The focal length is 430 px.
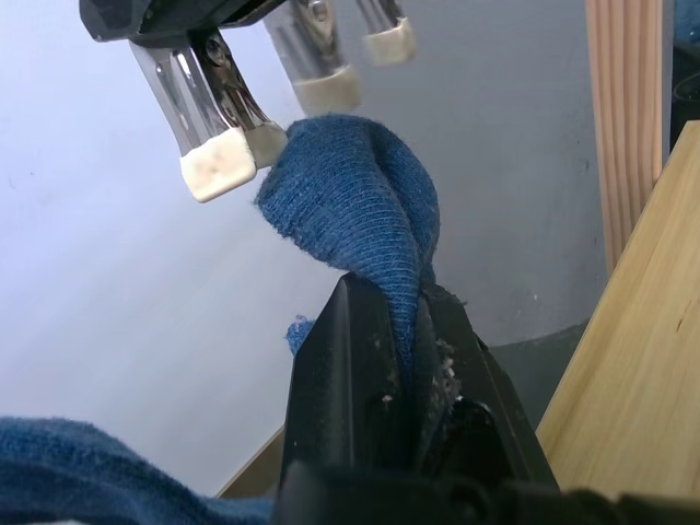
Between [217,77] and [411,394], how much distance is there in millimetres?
111

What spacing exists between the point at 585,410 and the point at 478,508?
0.697 ft

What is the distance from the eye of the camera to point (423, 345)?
2.86 inches

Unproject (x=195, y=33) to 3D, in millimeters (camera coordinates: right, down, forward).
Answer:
(-46, -67, 126)

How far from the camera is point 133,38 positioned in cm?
11.9

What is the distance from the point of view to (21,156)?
0.590 metres

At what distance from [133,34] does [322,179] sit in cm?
7.4

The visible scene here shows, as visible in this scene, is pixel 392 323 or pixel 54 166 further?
pixel 54 166

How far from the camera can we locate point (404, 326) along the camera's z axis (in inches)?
3.07

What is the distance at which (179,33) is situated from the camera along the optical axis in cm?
12.4

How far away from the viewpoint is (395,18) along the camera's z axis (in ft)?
0.558

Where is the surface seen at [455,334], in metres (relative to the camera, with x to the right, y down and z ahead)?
(0.018, 0.012, 0.072)

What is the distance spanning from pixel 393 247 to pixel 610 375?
209 mm

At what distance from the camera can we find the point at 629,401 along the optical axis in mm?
218

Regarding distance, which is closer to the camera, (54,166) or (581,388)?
(581,388)

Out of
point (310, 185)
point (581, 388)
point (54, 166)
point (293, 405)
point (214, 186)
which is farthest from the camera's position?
point (54, 166)

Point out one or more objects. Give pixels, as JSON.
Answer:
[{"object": "opened metal clip", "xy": [212, 116]}]

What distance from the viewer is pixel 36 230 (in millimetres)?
623
